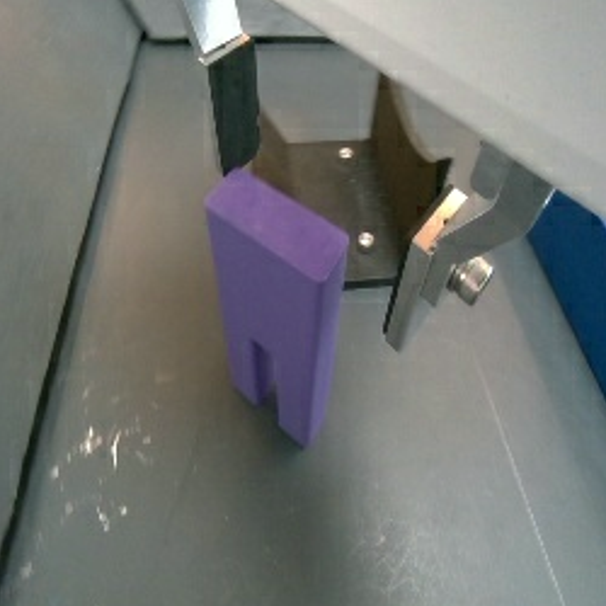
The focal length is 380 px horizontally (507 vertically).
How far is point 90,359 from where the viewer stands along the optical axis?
0.22 metres

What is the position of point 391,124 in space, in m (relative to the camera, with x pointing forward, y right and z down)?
(0.269, 0.063, -0.095)

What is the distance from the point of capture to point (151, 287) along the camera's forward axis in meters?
0.25

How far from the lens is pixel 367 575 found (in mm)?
172

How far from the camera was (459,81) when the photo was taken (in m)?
0.07

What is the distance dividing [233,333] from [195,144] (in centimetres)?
19.5

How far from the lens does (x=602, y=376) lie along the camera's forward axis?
223 mm

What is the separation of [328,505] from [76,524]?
0.12 metres

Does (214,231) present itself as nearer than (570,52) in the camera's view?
No

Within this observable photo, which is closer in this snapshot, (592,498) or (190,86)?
(592,498)

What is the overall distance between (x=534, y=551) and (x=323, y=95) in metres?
0.32

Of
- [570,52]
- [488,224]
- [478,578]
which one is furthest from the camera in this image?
[478,578]

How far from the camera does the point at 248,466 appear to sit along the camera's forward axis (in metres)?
0.19

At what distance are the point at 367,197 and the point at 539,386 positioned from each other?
0.484 feet

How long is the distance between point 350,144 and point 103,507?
0.26m

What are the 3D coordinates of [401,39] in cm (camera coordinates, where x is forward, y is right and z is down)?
(7.1, 1.8, -3.7)

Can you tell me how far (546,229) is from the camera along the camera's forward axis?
10.43 inches

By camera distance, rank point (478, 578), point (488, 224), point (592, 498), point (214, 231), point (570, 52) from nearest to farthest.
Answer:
point (570, 52) → point (488, 224) → point (214, 231) → point (478, 578) → point (592, 498)

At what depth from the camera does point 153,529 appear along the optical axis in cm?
17.7

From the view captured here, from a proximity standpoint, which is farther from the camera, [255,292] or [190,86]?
[190,86]

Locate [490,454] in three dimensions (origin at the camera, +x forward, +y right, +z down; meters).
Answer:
(0.202, 0.100, 0.061)

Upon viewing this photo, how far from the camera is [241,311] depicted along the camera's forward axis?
0.16m

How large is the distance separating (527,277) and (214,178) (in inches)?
9.42
